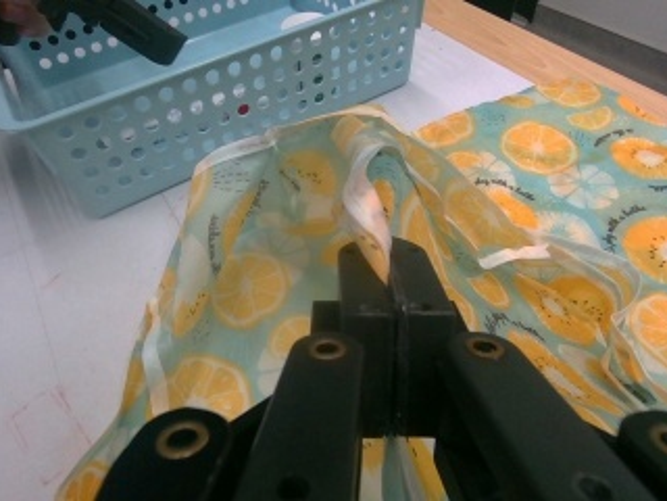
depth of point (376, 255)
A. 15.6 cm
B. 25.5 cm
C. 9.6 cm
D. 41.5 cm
C.

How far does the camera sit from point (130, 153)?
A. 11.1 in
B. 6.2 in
A.

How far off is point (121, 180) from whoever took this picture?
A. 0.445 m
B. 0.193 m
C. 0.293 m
C.

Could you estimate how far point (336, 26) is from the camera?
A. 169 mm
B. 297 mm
B.

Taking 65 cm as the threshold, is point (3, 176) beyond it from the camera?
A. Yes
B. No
B.

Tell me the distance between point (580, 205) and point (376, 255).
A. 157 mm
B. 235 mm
B.

